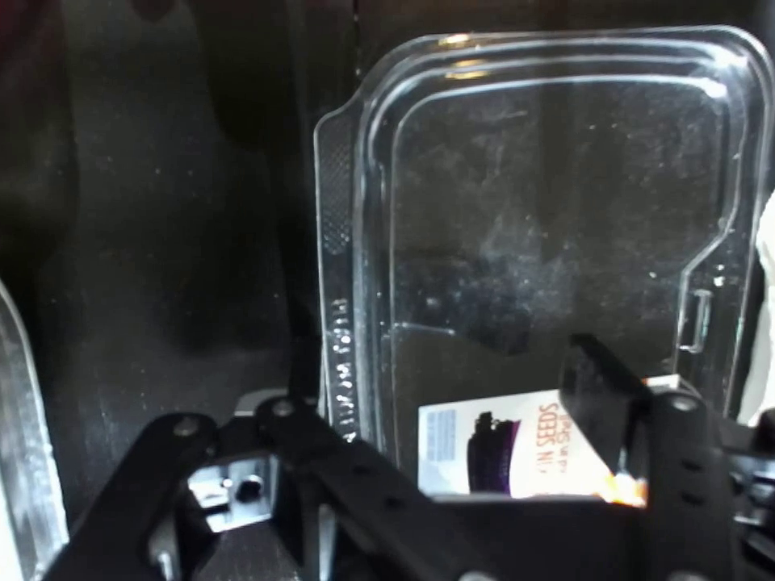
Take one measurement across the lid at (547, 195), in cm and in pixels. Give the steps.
True size: about 10.6 cm
Edge pixels: (542, 33), (553, 388)
Apparent size = sqrt((553 - 542)^2 + (388 - 33)^2) = 355 px
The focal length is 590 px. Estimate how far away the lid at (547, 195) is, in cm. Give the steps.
Depth = focal length * true size / apparent size = 590 * 10.6 / 355 = 17.6 cm
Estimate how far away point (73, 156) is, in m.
0.143
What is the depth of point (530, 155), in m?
0.166
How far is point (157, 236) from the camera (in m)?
0.152
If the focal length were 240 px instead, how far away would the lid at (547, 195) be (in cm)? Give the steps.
Depth = focal length * true size / apparent size = 240 * 10.6 / 355 = 7.2 cm
